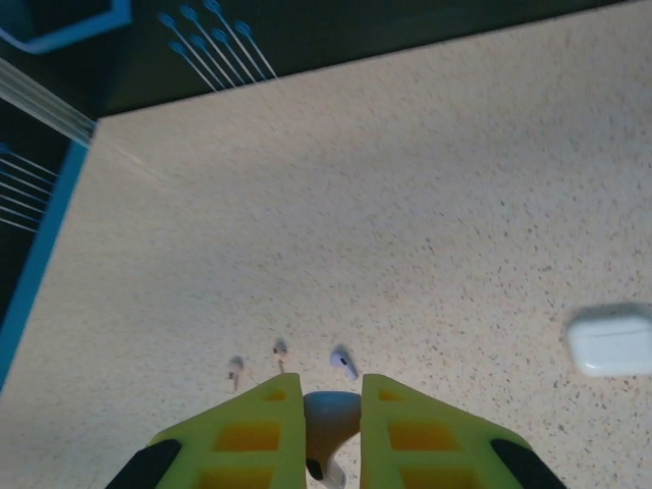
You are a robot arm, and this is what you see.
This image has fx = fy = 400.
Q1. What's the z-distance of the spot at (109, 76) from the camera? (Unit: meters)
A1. Close to 0.625 meters.

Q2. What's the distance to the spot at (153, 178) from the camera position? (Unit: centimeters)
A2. The spot at (153, 178) sits about 60.6 centimeters away.

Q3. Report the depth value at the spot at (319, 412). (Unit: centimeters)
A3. 8.4 centimeters.

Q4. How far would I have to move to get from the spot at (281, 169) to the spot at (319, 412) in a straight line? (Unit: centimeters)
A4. Around 44.8 centimeters, point to point.

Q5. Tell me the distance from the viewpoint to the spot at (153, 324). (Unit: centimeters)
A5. That's 50.5 centimeters.

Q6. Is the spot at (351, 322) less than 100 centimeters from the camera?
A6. yes

